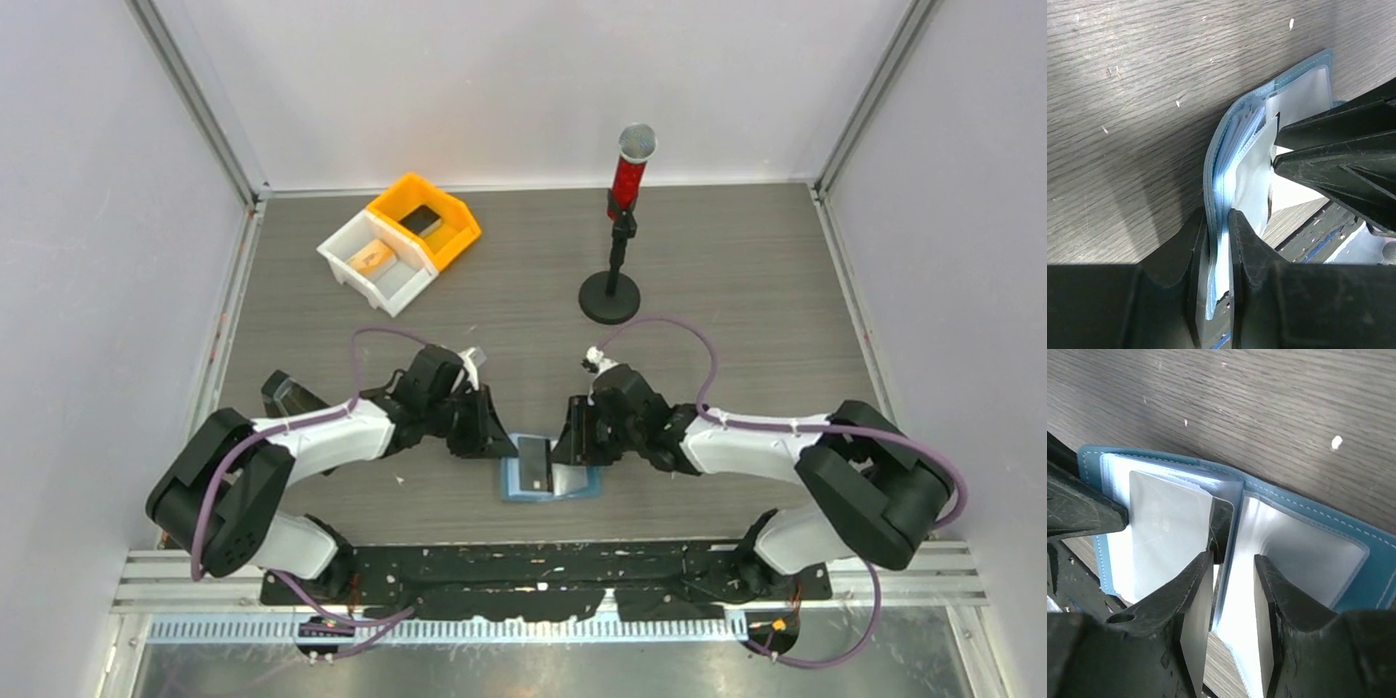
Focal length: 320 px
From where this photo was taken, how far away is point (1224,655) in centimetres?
20.0cm
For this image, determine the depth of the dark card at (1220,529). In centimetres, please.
14.6cm
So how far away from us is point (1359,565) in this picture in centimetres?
11.8cm
